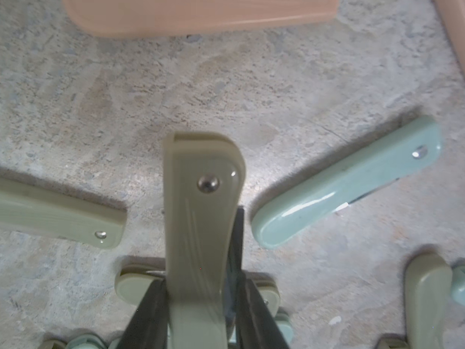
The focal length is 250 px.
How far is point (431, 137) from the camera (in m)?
0.11
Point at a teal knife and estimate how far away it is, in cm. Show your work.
Location: (410, 147)
Opposite edges: (336, 163), (356, 200)
Span in the image = √((356 - 336)² + (200 - 163)²) = 42 px
Actual span ≈ 2.1 cm
Depth = focal length × actual span / span in the image = 250 × 2.1 / 42 = 12.5 cm
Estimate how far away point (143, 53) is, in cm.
10.4
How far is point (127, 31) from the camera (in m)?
0.09
